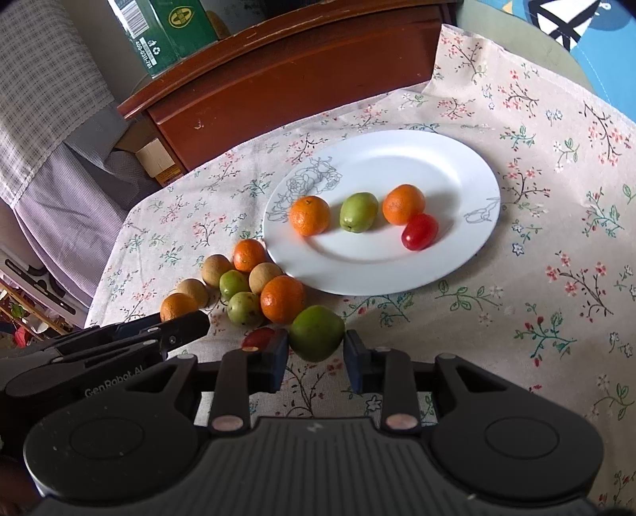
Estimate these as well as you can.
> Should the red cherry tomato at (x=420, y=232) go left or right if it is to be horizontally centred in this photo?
left
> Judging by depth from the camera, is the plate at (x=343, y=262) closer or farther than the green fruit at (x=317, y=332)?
farther
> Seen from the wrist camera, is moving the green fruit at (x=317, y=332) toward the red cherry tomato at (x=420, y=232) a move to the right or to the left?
right
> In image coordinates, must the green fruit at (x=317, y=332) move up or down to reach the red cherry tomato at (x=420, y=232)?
up
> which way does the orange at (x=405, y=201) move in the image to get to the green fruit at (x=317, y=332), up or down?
down
